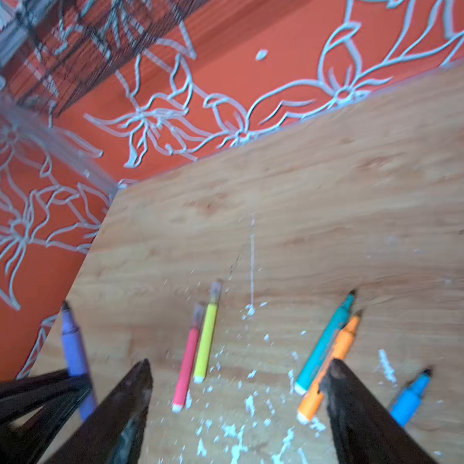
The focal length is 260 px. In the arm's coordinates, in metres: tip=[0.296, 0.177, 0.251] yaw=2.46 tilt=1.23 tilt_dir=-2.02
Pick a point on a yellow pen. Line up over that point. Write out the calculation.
Yellow pen: pixel (210, 319)
Spot straight below the gripper: (369, 422)
Error right in the image ≈ -0.186 m
Error up in the image ≈ 0.126 m
Image right, in the arm's axes = (cos(yaw), sin(yaw)) = (cos(2.46), sin(2.46)) = (-0.777, 0.630)
Image up, in the arm's axes = (-sin(yaw), cos(yaw)) = (-0.630, -0.777)
Move = error right × image right + error up × image up = -0.186 × (-0.777, 0.630) + 0.126 × (-0.630, -0.777) = (0.065, -0.215) m
New position = tip + move = (0.296, 0.177) + (0.065, -0.215) = (0.361, -0.038) m
Distance to move = √(0.065² + (-0.215)²) = 0.225 m
Lined up to begin with (within 0.02 m)? 0.225 ≥ 0.02, so no
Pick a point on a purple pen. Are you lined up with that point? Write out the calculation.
Purple pen: pixel (73, 345)
Spot straight below the gripper: (369, 422)
Error right in the image ≈ -0.188 m
Error up in the image ≈ 0.047 m
Image right, in the arm's axes = (cos(yaw), sin(yaw)) = (cos(2.46), sin(2.46)) = (-0.777, 0.630)
Image up, in the arm's axes = (-sin(yaw), cos(yaw)) = (-0.630, -0.777)
Move = error right × image right + error up × image up = -0.188 × (-0.777, 0.630) + 0.047 × (-0.630, -0.777) = (0.116, -0.155) m
New position = tip + move = (0.296, 0.177) + (0.116, -0.155) = (0.412, 0.022) m
Distance to move = √(0.116² + (-0.155)²) = 0.194 m
Lined up (within 0.02 m)? 0.194 ≥ 0.02, so no
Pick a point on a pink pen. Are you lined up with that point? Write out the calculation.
Pink pen: pixel (186, 366)
Spot straight below the gripper: (369, 422)
Error right in the image ≈ -0.224 m
Error up in the image ≈ 0.072 m
Image right, in the arm's axes = (cos(yaw), sin(yaw)) = (cos(2.46), sin(2.46)) = (-0.777, 0.630)
Image up, in the arm's axes = (-sin(yaw), cos(yaw)) = (-0.630, -0.777)
Move = error right × image right + error up × image up = -0.224 × (-0.777, 0.630) + 0.072 × (-0.630, -0.777) = (0.129, -0.197) m
New position = tip + move = (0.296, 0.177) + (0.129, -0.197) = (0.425, -0.020) m
Distance to move = √(0.129² + (-0.197)²) = 0.235 m
Lined up (within 0.02 m)? 0.235 ≥ 0.02, so no
